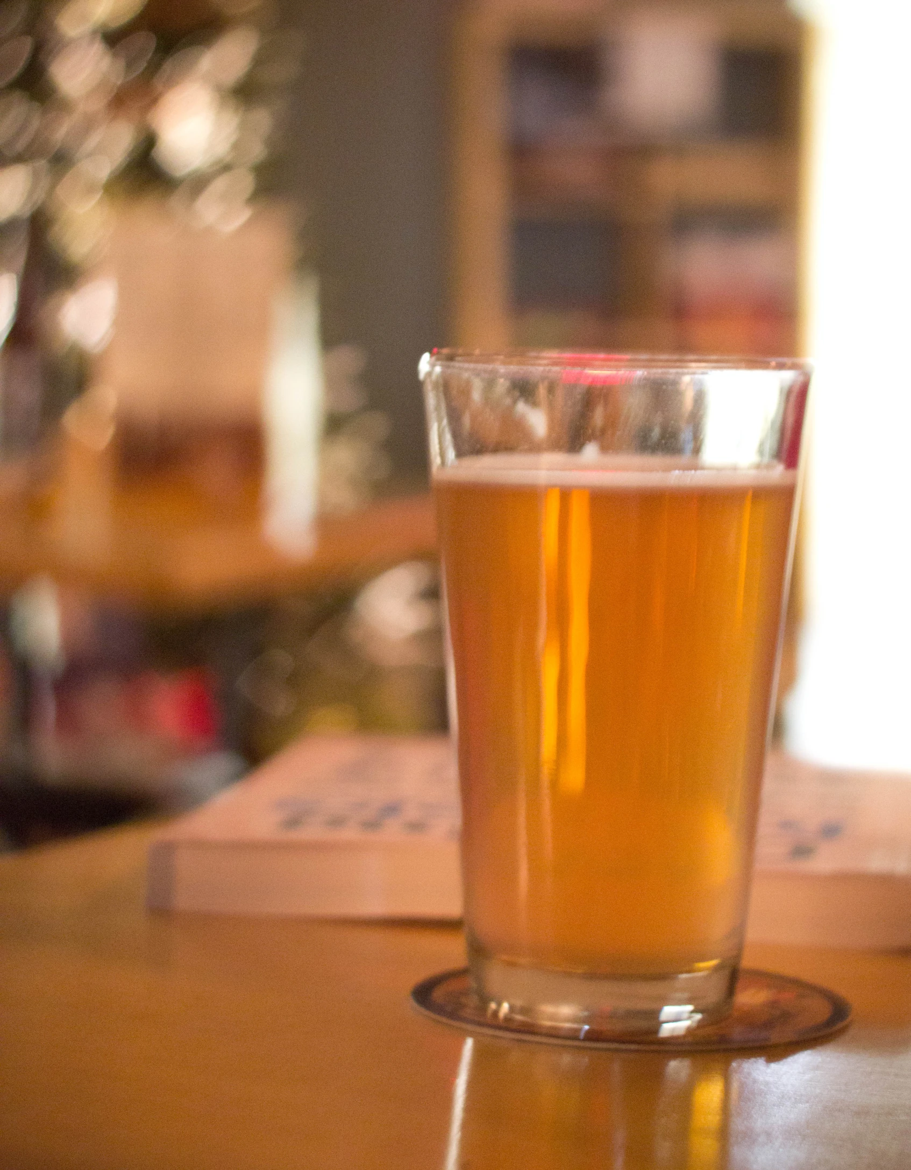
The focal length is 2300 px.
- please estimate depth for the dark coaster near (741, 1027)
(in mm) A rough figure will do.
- about 515 millimetres
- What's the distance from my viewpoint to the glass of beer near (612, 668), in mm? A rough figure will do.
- about 513 millimetres
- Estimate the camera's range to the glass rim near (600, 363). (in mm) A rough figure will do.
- about 509 millimetres
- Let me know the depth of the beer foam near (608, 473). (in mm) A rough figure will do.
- about 510 millimetres
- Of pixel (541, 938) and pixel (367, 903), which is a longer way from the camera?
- pixel (367, 903)
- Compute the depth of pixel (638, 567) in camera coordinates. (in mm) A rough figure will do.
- about 512 millimetres
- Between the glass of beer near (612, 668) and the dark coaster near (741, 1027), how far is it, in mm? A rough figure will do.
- about 86 millimetres
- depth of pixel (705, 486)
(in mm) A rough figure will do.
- about 513 millimetres
